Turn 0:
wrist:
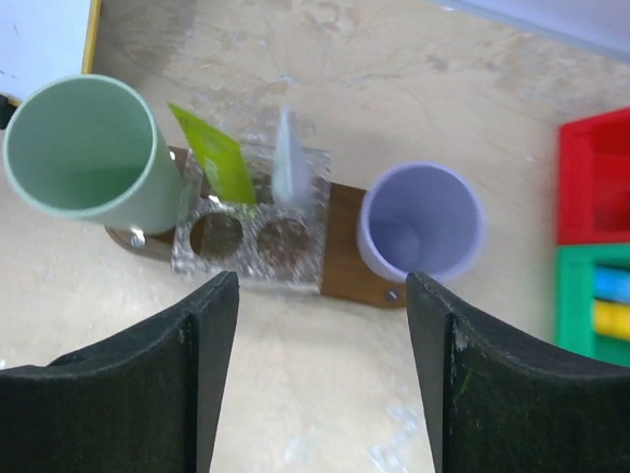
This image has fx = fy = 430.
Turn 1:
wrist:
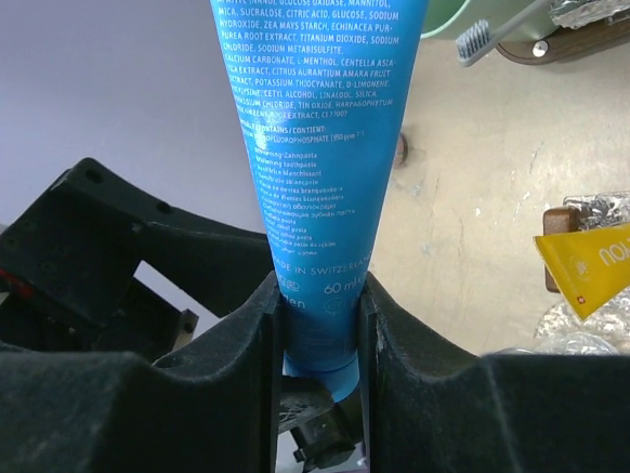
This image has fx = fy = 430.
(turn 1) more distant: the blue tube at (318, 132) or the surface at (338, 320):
surface at (338, 320)
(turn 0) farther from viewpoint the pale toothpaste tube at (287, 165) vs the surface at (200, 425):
pale toothpaste tube at (287, 165)
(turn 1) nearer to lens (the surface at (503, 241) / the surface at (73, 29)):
surface at (503, 241)
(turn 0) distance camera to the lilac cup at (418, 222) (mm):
358
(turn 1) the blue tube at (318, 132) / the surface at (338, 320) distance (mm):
61
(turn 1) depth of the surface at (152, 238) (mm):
189
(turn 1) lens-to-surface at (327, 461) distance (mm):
507
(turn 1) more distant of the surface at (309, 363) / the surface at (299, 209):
surface at (309, 363)
